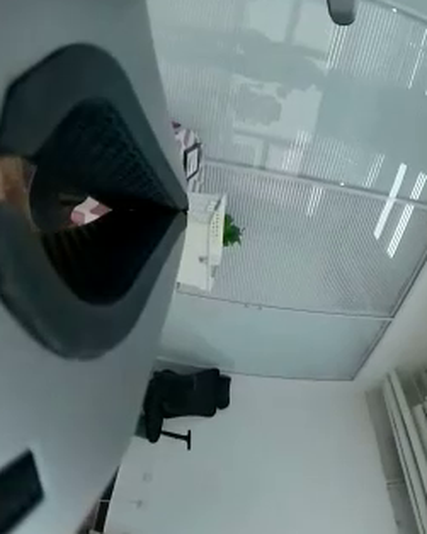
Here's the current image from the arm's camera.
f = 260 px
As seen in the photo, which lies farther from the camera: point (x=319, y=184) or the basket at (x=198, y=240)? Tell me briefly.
Point (x=319, y=184).
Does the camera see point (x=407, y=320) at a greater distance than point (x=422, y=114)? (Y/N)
Y
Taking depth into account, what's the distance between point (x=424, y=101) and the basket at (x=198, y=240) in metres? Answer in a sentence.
That's roughly 1.427 m.
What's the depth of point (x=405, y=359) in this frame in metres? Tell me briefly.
2.227 m or so.
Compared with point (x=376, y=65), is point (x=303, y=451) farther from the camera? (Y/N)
Y
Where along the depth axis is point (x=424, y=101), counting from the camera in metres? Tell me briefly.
Roughly 0.894 m from the viewpoint.
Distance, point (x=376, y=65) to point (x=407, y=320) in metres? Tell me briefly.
About 2.098 m, straight-line.
